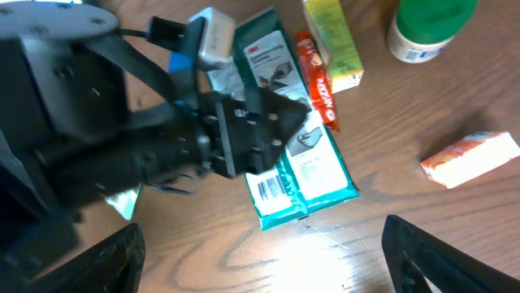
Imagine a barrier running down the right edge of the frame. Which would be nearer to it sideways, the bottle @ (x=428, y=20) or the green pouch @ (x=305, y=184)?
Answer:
the bottle
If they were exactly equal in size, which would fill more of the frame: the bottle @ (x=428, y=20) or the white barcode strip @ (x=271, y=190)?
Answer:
the bottle
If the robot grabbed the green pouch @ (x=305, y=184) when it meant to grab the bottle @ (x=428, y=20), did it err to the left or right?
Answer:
left
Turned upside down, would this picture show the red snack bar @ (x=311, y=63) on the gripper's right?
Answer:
no
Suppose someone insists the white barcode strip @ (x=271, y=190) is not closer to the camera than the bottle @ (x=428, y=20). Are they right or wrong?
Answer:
right
